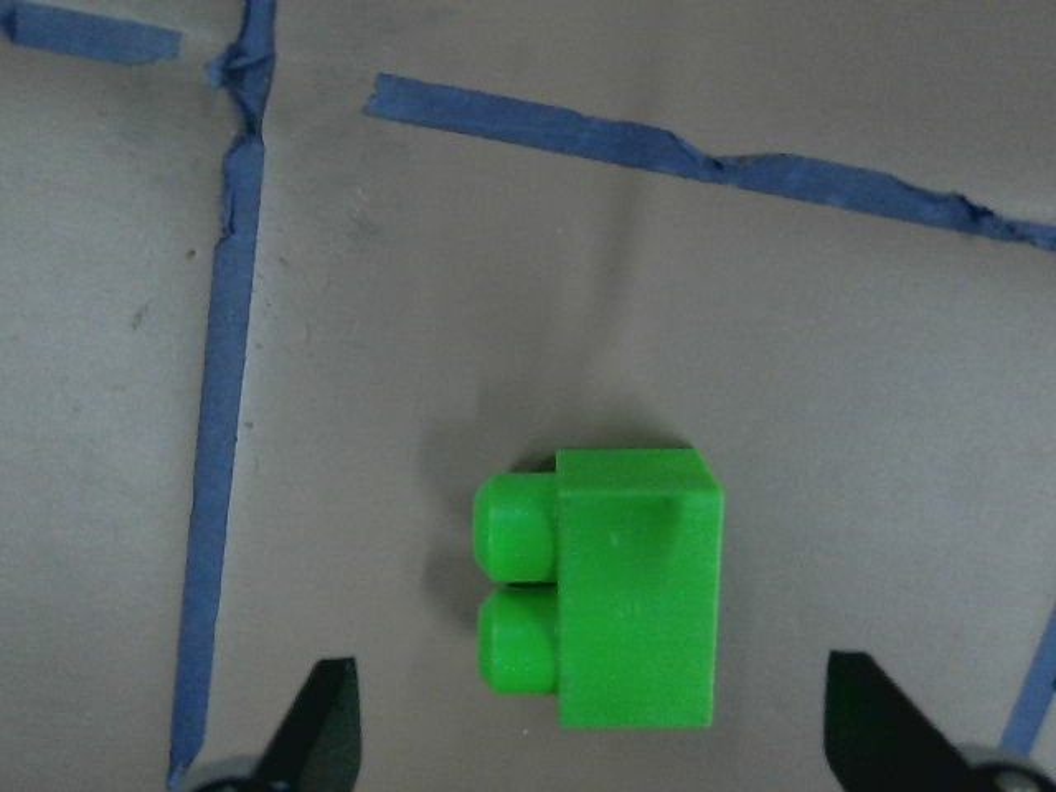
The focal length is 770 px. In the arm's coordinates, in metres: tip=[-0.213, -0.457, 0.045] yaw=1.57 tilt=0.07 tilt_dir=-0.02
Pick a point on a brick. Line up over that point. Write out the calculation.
Brick: pixel (636, 594)
Going straight down, the gripper lands at: (581, 625)
Gap right in the picture ~ 0.013 m
Gap up in the picture ~ 0.008 m
Picture right, in the arm's axes = (cos(yaw), sin(yaw)) = (cos(1.57), sin(1.57)) = (0.001, 1.000)
Picture up, in the arm's axes = (-sin(yaw), cos(yaw)) = (-1.000, 0.001)
Move = gap right * picture right + gap up * picture up = 0.013 * (0.001, 1.000) + 0.008 * (-1.000, 0.001) = (-0.008, 0.013) m
Goal = tip + move = (-0.213, -0.457) + (-0.008, 0.013) = (-0.221, -0.444) m
Distance to move = sqrt((-0.008)**2 + 0.013**2) = 0.015 m
Lined up before moving (within 0.02 m)? 0.015 < 0.02, so yes
